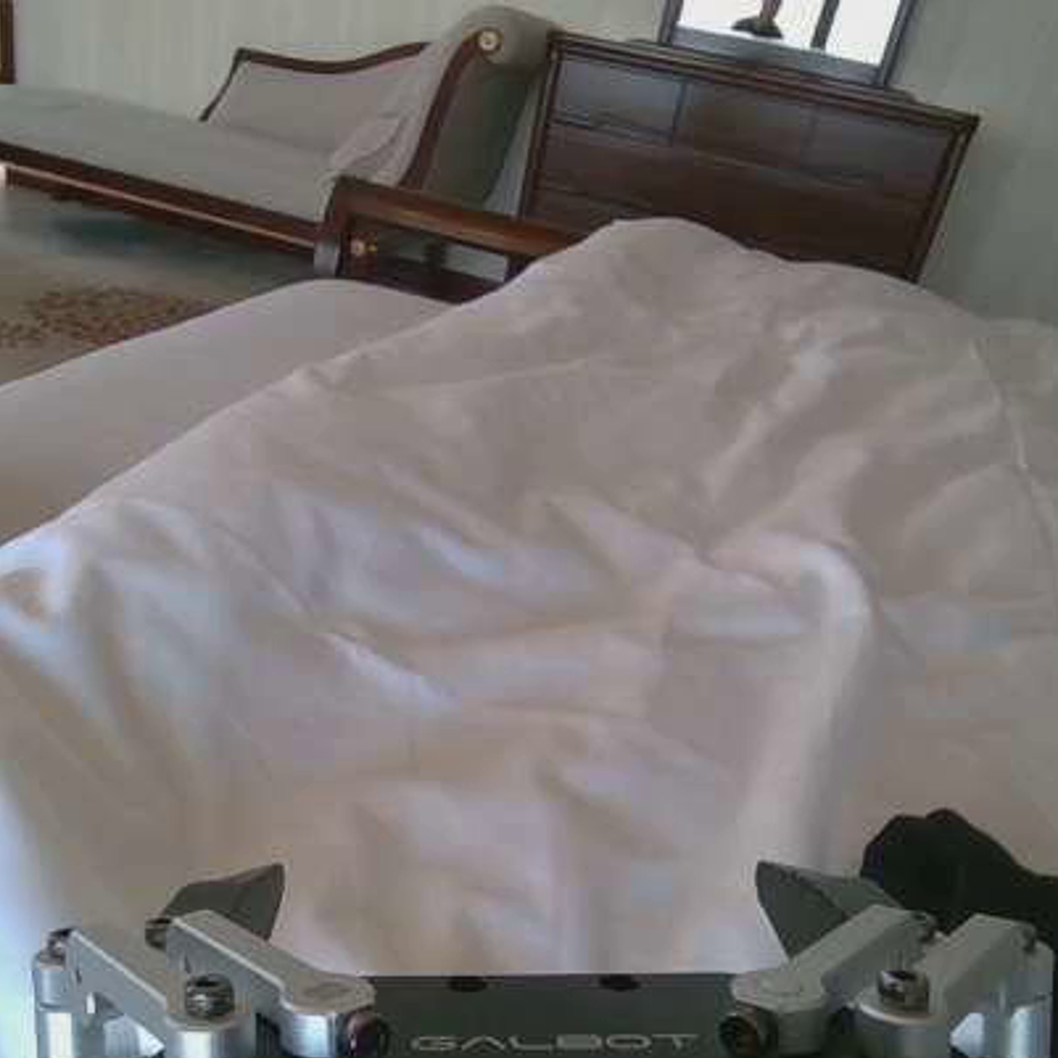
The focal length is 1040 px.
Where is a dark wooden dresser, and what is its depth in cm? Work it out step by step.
Position in the image: (798, 164)
Edges: (540, 122), (944, 200)
Apparent size = √((944 - 540)² + (200 - 122)²) = 411 px
True size ≈ 110.9 cm
Distance = focal length · true size / apparent size = 1040 · 110.9 / 411 = 280.6 cm
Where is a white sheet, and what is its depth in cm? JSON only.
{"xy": [700, 555], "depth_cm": 53.5}
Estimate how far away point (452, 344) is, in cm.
72.3
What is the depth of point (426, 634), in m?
0.42
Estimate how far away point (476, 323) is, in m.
0.80
